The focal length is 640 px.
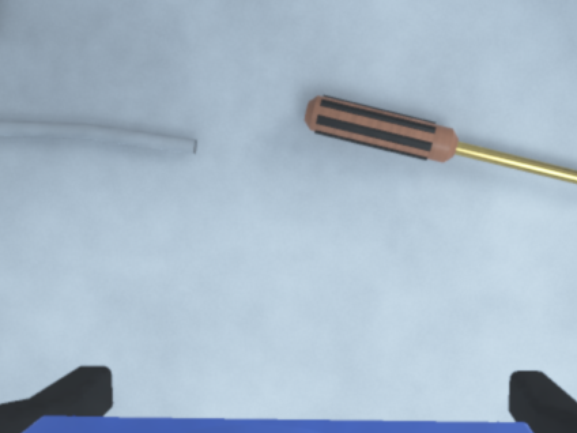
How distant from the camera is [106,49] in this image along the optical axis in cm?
26.9

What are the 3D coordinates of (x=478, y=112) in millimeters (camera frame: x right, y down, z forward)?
(77, -42, 256)

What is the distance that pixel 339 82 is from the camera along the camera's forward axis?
261 mm

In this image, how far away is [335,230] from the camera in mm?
265

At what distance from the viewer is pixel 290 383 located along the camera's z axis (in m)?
0.270

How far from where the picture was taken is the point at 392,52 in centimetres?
25.8

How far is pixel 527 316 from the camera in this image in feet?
0.850

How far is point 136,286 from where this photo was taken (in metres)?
0.274

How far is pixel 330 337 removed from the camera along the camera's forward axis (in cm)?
26.7

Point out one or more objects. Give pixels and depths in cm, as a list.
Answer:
- screwdriver [423, 139]: 24.5 cm
